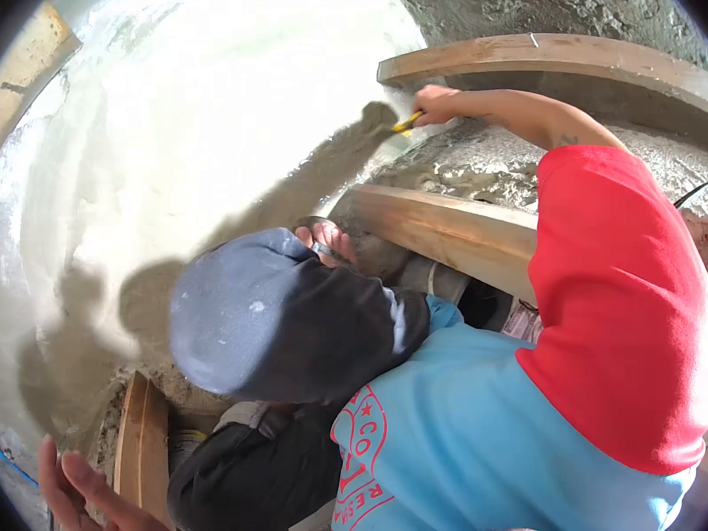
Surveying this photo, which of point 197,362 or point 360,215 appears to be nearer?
point 197,362

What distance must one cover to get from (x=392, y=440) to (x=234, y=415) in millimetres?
232

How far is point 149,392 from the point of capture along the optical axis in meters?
0.451

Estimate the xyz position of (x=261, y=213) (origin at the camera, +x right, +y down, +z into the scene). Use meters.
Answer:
(-0.193, -0.109, 0.541)

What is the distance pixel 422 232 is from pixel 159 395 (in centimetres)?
69.1

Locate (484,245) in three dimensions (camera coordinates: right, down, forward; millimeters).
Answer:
(170, -27, 326)

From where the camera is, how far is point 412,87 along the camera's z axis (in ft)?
1.914

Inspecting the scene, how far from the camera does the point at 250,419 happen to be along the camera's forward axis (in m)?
0.285

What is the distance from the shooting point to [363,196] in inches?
22.14

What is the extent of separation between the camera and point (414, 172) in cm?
51.8

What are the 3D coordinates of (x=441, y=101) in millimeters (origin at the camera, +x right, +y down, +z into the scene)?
(149, -287, 396)

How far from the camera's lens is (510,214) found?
0.917 feet

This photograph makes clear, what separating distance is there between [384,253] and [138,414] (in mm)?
667

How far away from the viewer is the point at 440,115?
0.420 m

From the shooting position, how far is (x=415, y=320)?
0.341m

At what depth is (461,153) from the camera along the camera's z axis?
46.6 centimetres

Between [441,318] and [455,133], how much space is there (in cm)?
46.3

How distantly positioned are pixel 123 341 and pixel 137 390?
11.6cm

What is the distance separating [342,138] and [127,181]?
527 millimetres
